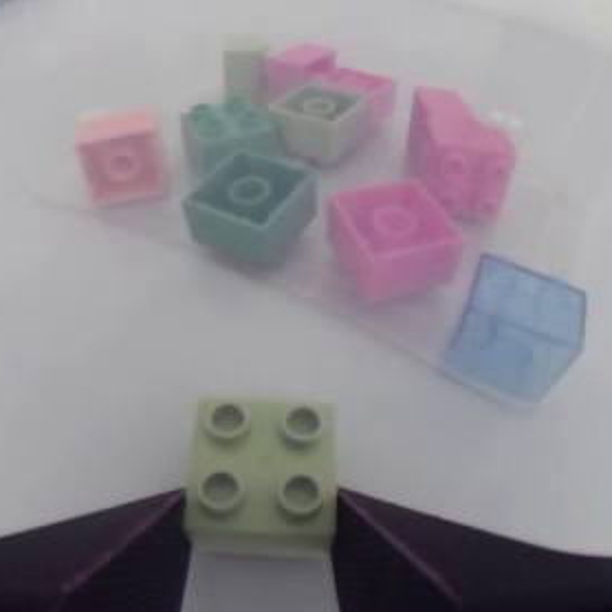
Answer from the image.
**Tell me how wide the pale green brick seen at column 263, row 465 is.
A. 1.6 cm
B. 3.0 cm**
B. 3.0 cm

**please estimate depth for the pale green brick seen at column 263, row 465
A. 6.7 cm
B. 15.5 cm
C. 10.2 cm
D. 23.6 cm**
C. 10.2 cm

